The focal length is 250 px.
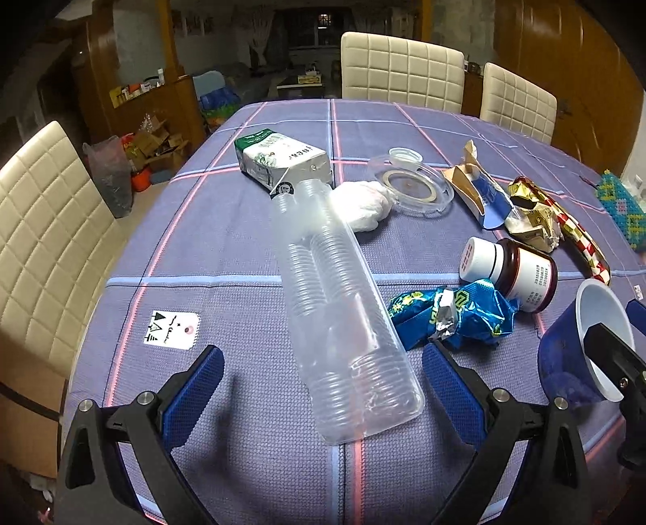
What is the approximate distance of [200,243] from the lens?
0.189 meters

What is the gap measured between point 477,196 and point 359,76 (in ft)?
2.024

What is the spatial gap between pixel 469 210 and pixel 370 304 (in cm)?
17.5

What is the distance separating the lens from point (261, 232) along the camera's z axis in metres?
0.194

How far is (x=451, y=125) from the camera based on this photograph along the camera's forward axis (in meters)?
0.397

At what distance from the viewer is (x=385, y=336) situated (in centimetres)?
10.6

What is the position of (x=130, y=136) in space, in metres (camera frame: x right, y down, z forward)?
(-1.736, -1.243, 1.465)

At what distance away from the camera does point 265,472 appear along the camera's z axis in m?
0.092

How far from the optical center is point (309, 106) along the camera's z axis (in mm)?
442

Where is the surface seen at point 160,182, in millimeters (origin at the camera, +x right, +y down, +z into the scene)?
(-1511, -855, 1825)

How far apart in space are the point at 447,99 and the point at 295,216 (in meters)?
0.783

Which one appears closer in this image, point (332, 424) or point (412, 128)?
point (332, 424)

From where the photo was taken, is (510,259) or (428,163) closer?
(510,259)

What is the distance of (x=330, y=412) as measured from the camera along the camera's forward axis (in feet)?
0.309

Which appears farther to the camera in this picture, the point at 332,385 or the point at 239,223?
the point at 239,223

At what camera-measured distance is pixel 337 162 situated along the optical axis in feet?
0.862

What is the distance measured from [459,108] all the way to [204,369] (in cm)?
91.2
